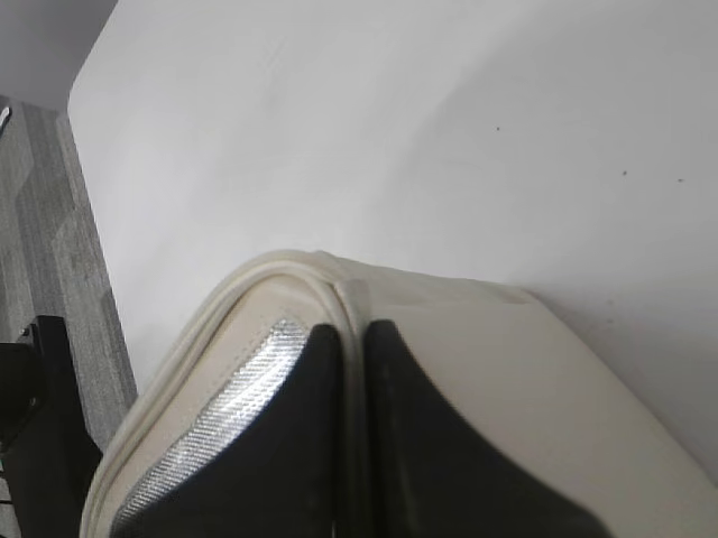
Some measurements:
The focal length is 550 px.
> Using depth, how far is the point at (324, 481) from the point at (352, 196)? Use m. Digits only.
0.211
> Between the point at (416, 161) and the point at (662, 239), how far is it? Use m. Digits only.
0.106
> What is the depth value of the point at (424, 44)? Use m. Digits only.
0.249
> Which is at a greater distance from the camera, the point at (662, 239) or the point at (324, 481)?
point at (662, 239)
> Which sits further from the lens, the point at (321, 405) or the point at (352, 196)?
point at (352, 196)
